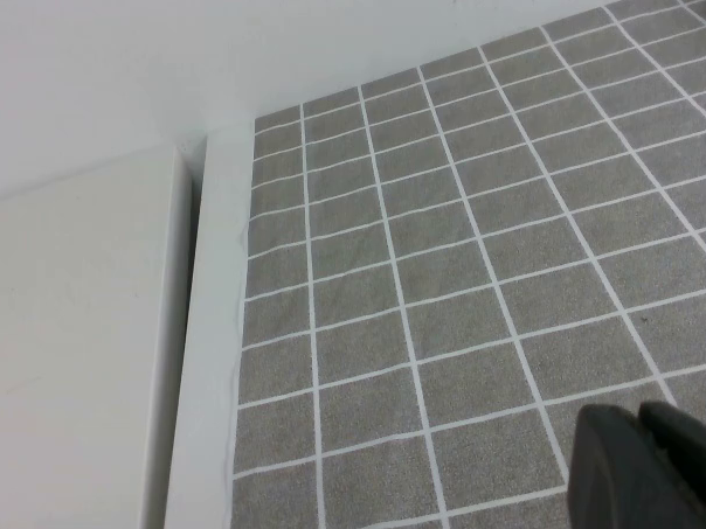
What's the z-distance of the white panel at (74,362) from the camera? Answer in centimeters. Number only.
41
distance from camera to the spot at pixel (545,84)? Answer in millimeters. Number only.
496
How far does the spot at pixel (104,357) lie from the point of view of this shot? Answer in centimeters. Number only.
41
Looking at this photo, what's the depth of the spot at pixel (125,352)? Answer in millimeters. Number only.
407
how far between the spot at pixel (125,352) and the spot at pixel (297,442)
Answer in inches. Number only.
6
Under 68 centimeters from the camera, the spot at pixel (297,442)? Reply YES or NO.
YES.
